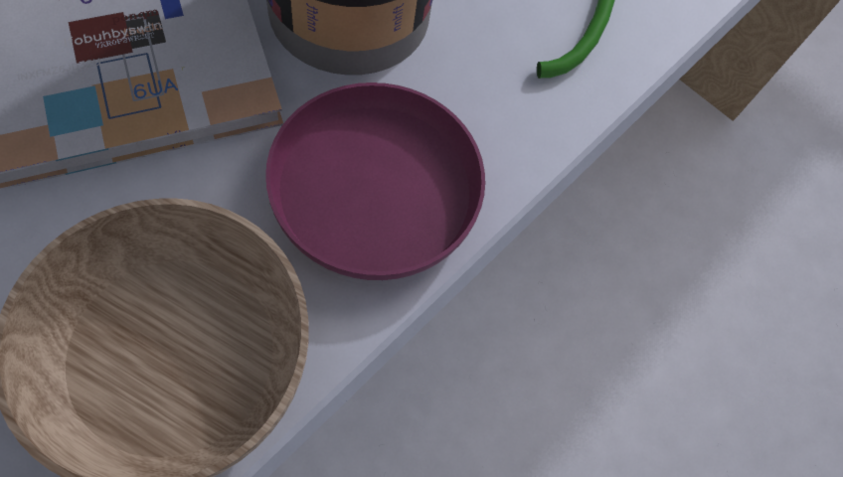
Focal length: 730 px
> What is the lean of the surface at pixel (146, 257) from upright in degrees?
49
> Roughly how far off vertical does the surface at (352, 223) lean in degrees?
90
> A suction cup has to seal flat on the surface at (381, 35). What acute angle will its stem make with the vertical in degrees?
90
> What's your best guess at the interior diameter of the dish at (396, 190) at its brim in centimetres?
7
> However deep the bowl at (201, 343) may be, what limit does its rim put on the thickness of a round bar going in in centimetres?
8
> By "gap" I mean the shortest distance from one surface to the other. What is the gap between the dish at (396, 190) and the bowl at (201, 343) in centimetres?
1
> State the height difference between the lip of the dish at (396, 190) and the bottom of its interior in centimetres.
1
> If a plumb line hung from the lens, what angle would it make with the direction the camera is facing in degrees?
25
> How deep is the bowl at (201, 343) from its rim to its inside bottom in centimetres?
2
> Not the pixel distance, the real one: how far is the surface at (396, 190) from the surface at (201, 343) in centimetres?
9
